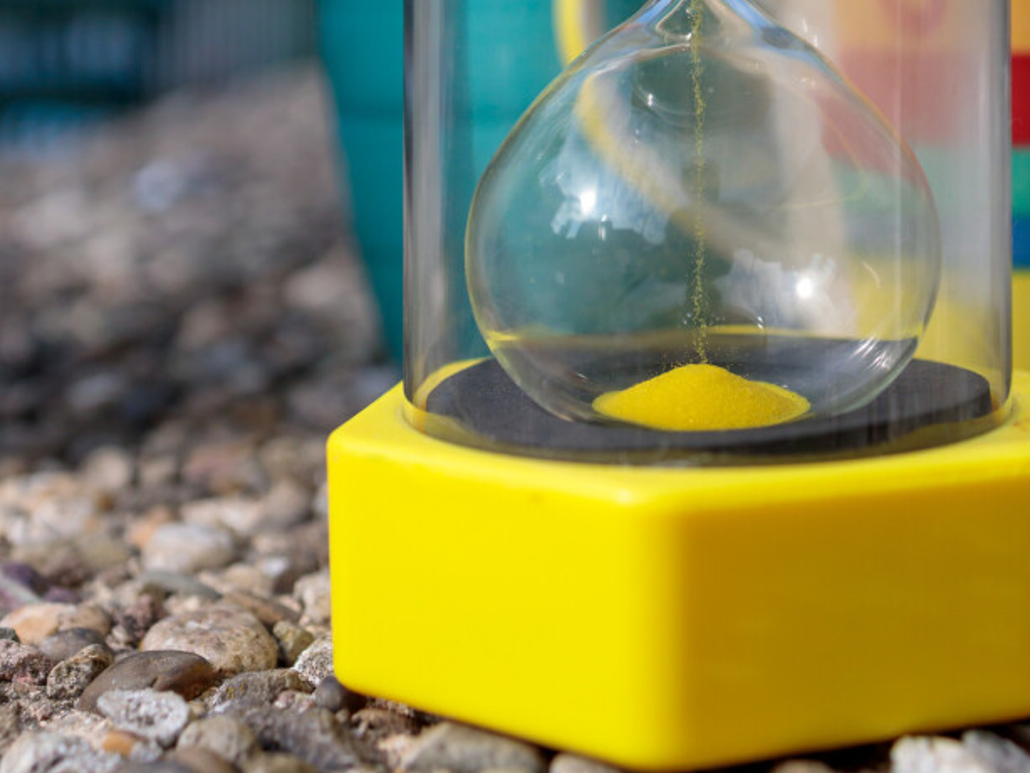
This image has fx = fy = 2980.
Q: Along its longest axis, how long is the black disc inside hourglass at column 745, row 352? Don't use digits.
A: Six centimetres
